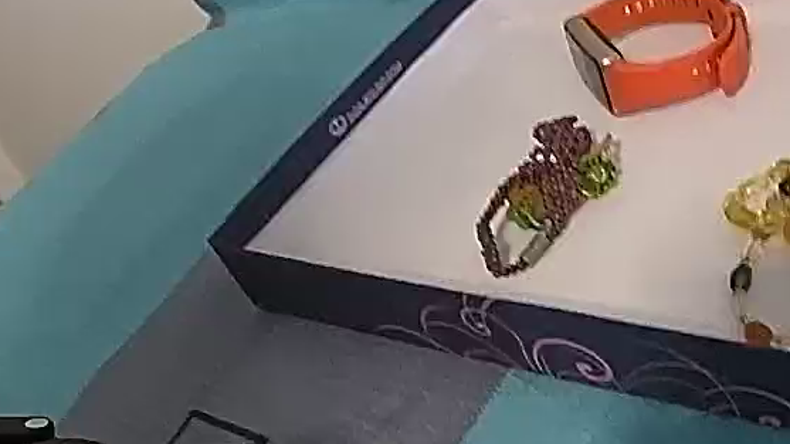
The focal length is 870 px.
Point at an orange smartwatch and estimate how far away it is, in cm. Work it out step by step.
Position in the image: (623, 81)
Endpoints: (575, 63), (748, 29)
Size in pixels = √((748 - 575)² + (63 - 29)²) = 176 px
Physical size ≈ 6.1 cm
Depth = focal length · physical size / size in pixels = 870 · 6.1 / 176 = 30.2 cm
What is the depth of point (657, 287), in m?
0.237
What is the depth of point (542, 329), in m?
0.211
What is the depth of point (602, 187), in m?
0.271
